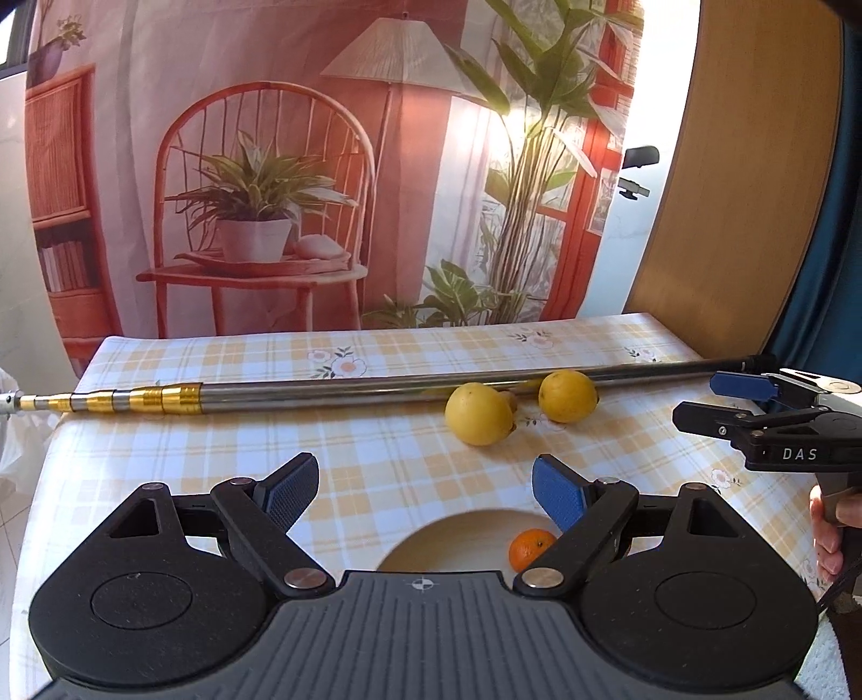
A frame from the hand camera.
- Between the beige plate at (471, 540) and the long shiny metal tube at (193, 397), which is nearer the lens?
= beige plate
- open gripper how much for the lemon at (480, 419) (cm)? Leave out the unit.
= 6.0
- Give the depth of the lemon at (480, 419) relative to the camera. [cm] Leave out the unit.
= 34.4
